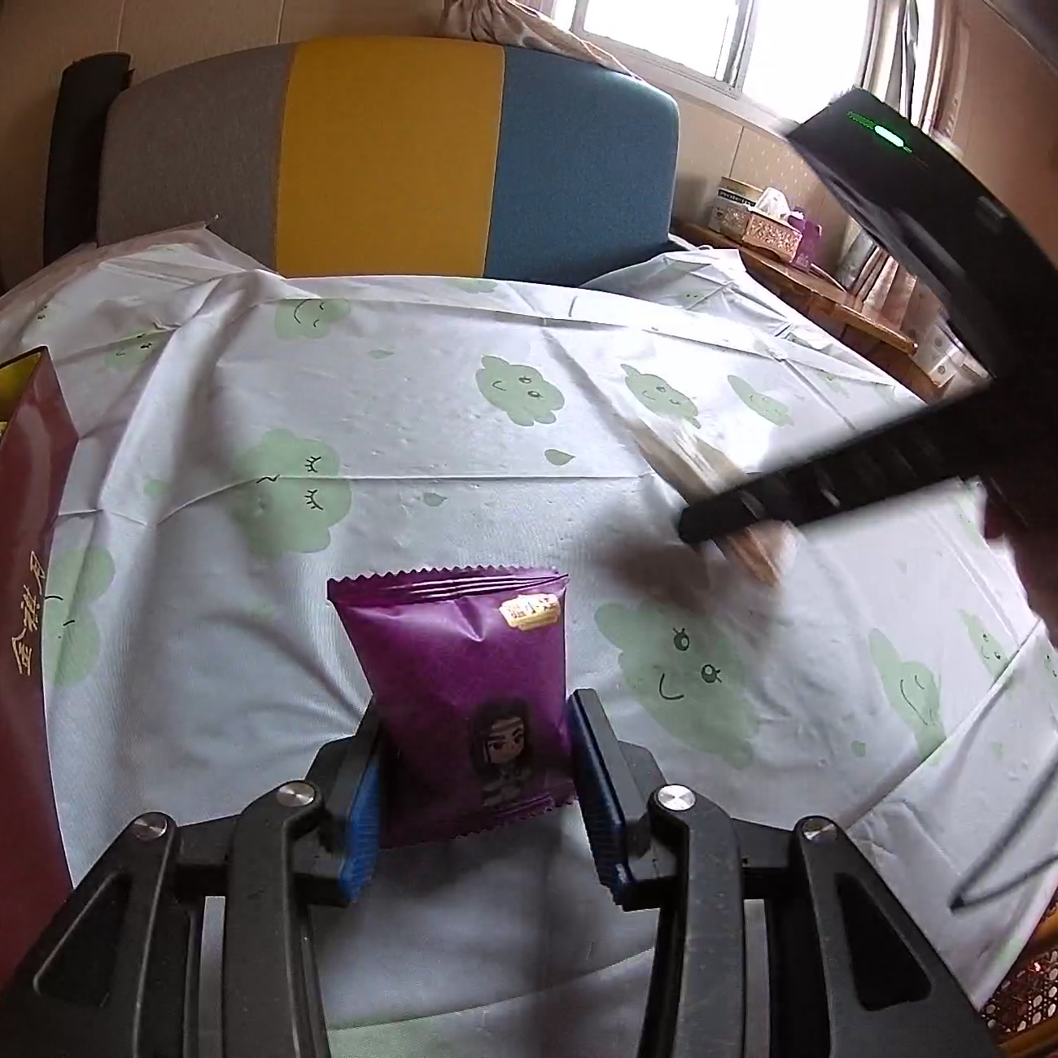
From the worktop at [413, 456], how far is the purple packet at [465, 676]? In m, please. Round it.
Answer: 0.12
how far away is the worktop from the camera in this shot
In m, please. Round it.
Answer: 0.19
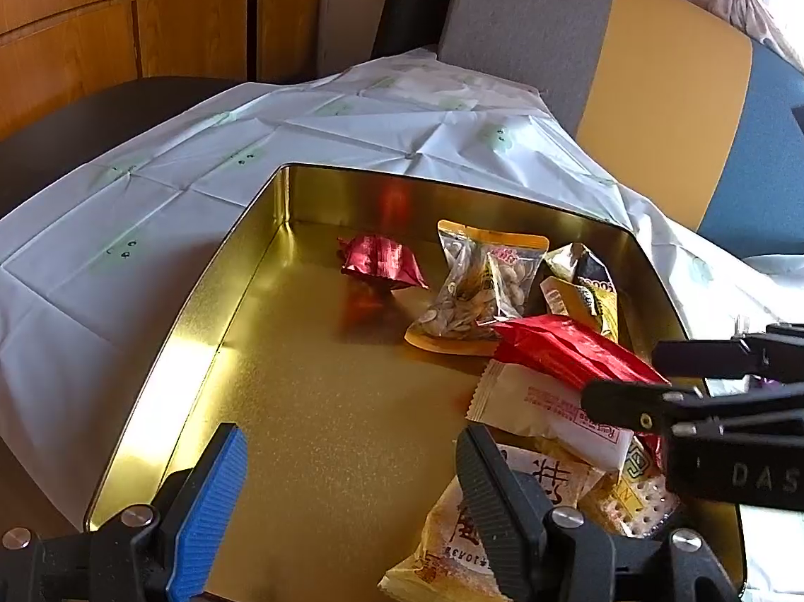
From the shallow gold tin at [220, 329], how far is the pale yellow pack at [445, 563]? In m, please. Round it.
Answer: 0.17
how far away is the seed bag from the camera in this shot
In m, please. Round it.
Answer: 0.26
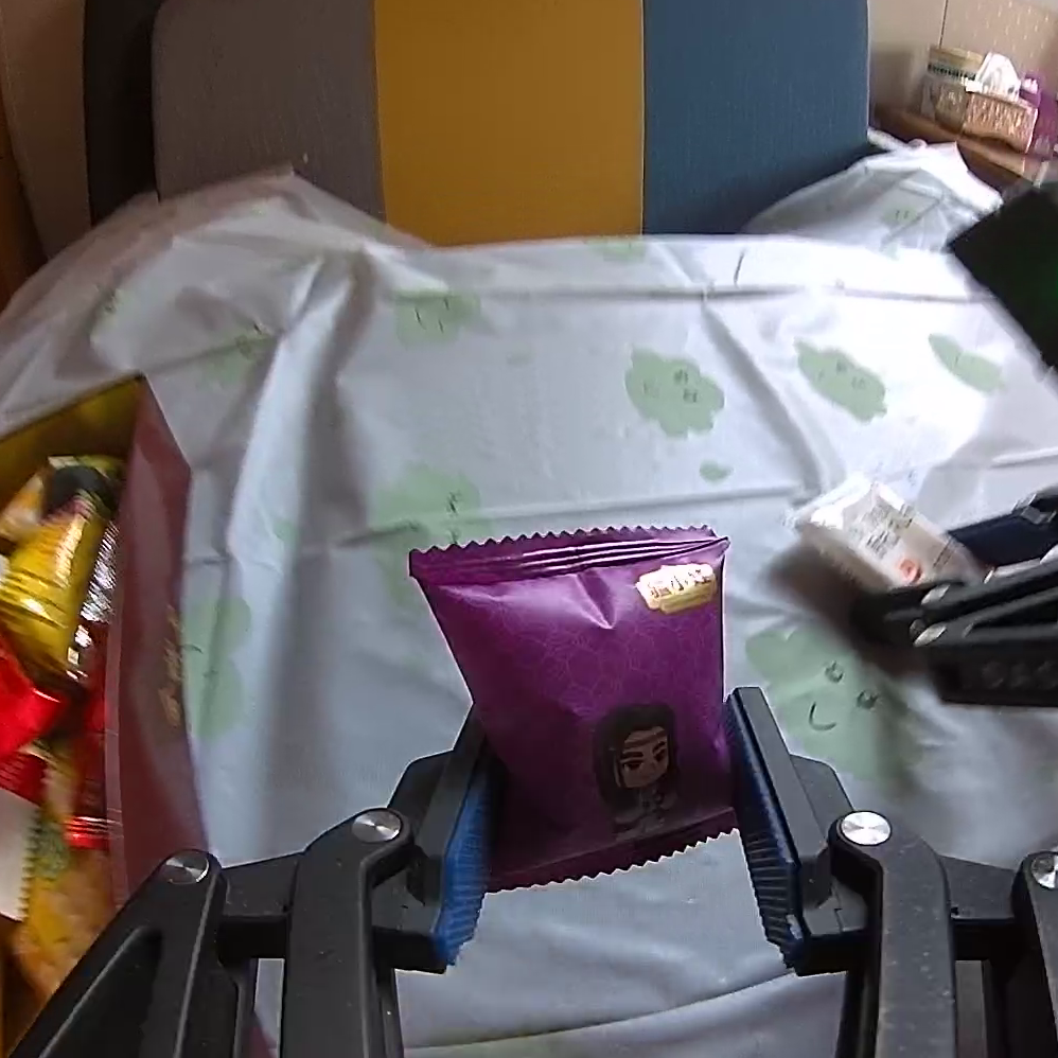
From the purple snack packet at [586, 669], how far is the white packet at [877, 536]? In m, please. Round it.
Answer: 0.16
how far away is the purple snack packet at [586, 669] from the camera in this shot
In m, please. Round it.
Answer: 0.09
